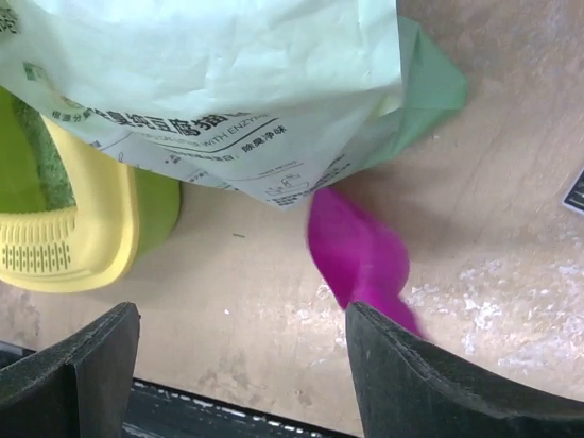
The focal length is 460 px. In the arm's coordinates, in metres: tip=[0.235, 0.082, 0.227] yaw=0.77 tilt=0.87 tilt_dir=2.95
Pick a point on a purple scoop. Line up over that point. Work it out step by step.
Purple scoop: pixel (358, 250)
Spot straight below the gripper: (418, 228)
Offset right in the image ≈ -0.018 m
Offset up in the image ≈ -0.007 m
Image right, in the arm's axes = (cos(yaw), sin(yaw)) = (cos(0.77), sin(0.77)) = (0.718, 0.696)
Image up, in the arm's axes = (-sin(yaw), cos(yaw)) = (-0.696, 0.718)
Move = offset right * image right + offset up * image up = -0.018 * (0.718, 0.696) + (-0.007) * (-0.696, 0.718) = (-0.008, -0.018) m
New position = tip + move = (0.235, 0.082) + (-0.008, -0.018) = (0.227, 0.064) m
Length of the move = sqrt((-0.008)^2 + (-0.018)^2) = 0.01970 m
Lined up already (within 0.02 m)? 0.01970 < 0.02, so yes
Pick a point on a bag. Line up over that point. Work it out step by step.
Bag: pixel (255, 98)
Spot straight below the gripper: (418, 228)
Offset right in the image ≈ -0.009 m
Offset up in the image ≈ 0.068 m
Image right, in the arm's axes = (cos(yaw), sin(yaw)) = (cos(0.77), sin(0.77)) = (0.718, 0.696)
Image up, in the arm's axes = (-sin(yaw), cos(yaw)) = (-0.696, 0.718)
Move = offset right * image right + offset up * image up = -0.009 * (0.718, 0.696) + 0.068 * (-0.696, 0.718) = (-0.054, 0.043) m
New position = tip + move = (0.235, 0.082) + (-0.054, 0.043) = (0.181, 0.125) m
Length of the move = sqrt((-0.054)^2 + 0.043^2) = 0.069 m
Lined up already (within 0.02 m)? 0.069 >= 0.02, so no
